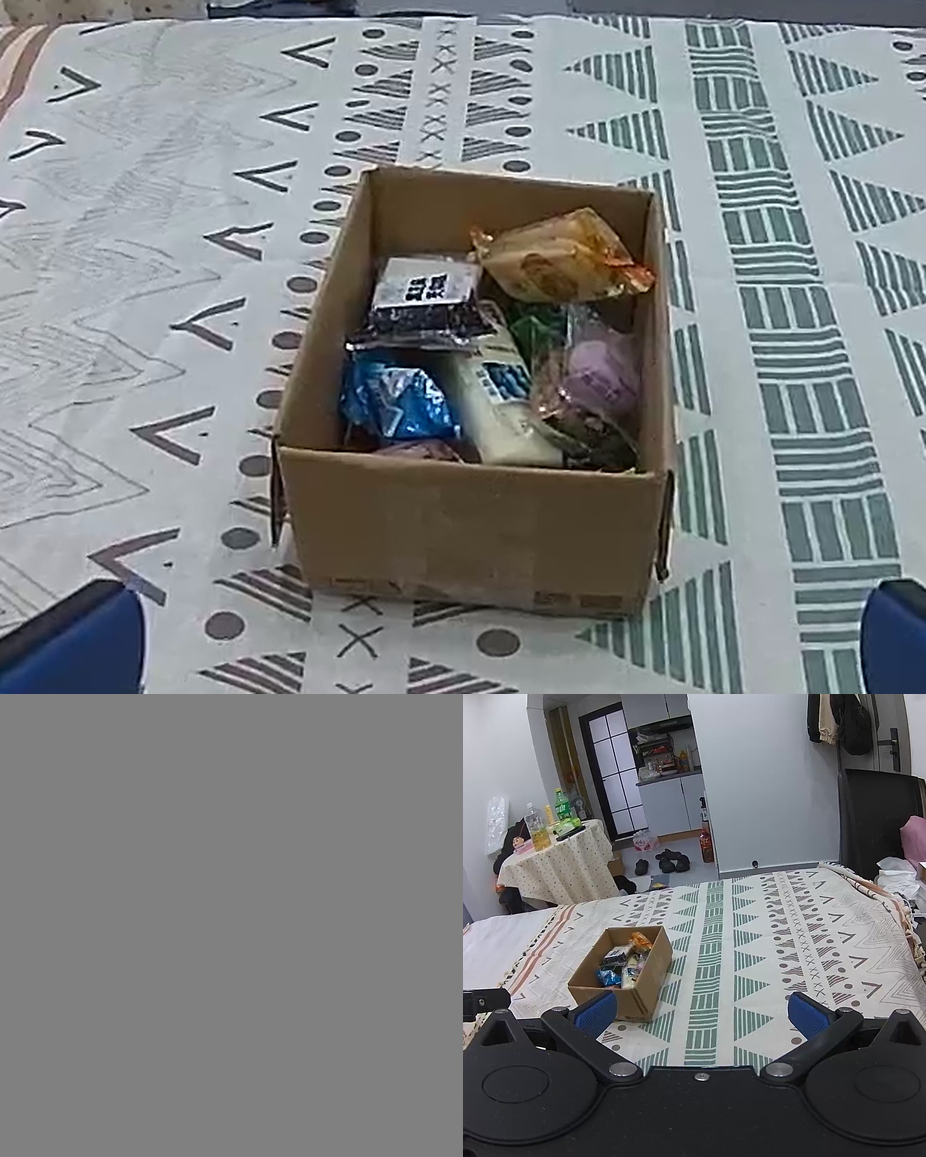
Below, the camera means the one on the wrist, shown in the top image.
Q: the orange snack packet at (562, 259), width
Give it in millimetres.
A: 44
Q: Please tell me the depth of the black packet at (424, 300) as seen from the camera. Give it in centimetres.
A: 53.5
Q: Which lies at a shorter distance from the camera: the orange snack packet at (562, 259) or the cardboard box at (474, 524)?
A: cardboard box
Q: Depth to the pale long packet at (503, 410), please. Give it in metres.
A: 0.525
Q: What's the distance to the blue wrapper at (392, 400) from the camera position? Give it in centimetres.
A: 50.7
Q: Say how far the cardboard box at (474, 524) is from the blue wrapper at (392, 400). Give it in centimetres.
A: 9.7
